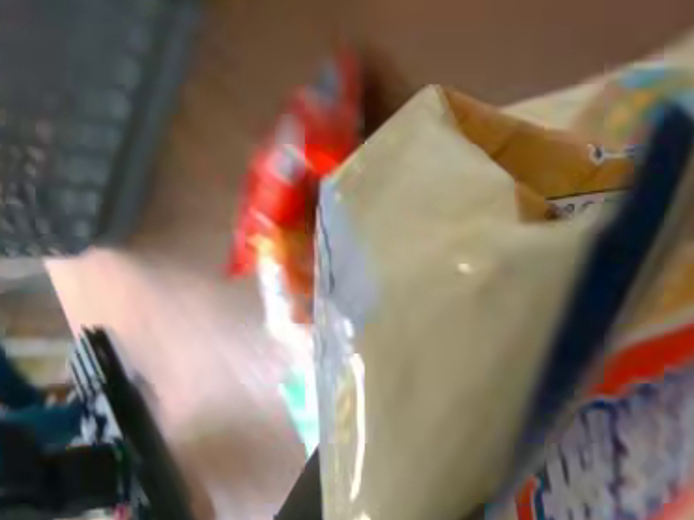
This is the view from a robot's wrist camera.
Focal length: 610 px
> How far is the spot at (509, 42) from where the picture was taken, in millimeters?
Approximately 331 millimeters.
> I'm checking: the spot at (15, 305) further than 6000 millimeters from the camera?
no
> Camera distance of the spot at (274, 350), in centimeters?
About 46.8 centimeters.
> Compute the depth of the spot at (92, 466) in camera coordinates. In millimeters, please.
Somewhere near 552 millimeters.
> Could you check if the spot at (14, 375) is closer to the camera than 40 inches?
no
